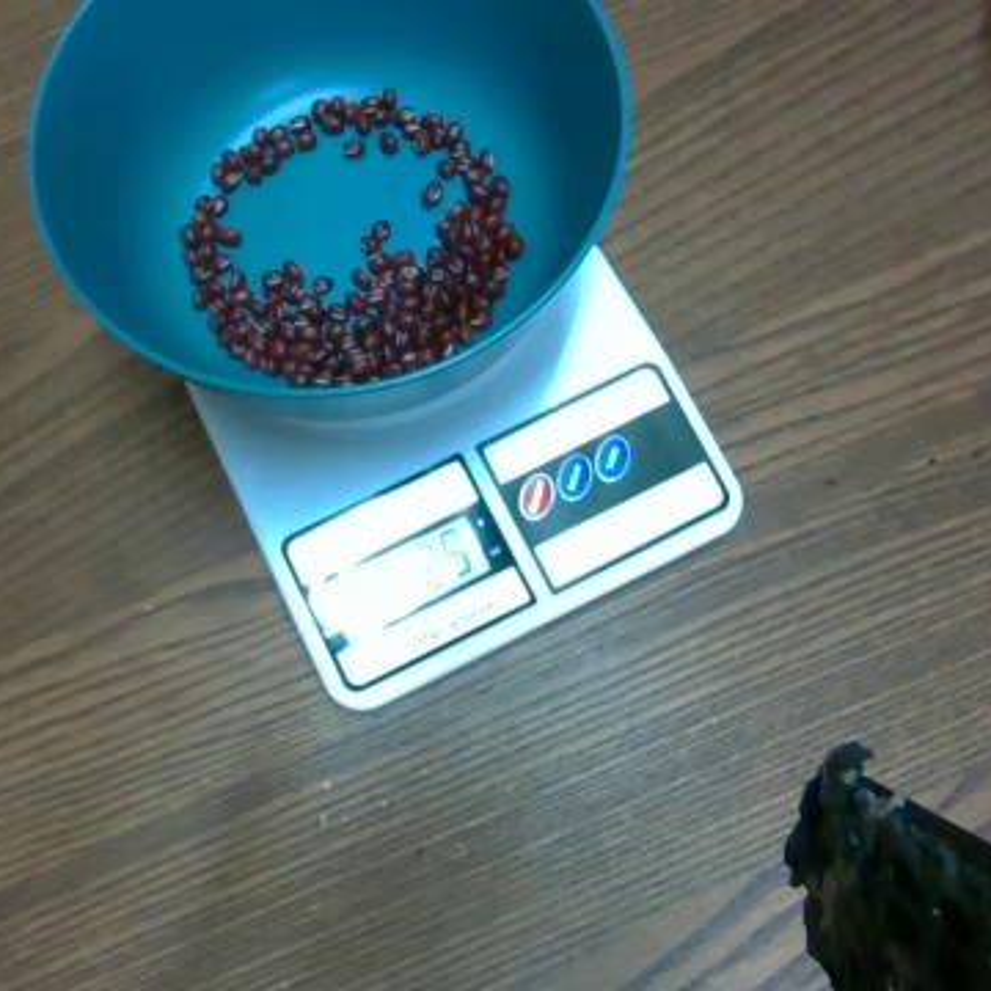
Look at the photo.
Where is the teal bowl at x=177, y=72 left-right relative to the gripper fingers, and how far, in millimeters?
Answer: I'd say 67mm left.
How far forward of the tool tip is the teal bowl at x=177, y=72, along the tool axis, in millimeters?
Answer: 249mm ahead.
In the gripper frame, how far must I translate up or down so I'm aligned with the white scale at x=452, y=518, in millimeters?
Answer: You'd move 64mm down.
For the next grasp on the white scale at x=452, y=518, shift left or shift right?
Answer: My answer: right.
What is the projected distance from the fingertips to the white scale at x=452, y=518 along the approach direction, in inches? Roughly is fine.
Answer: 8in.
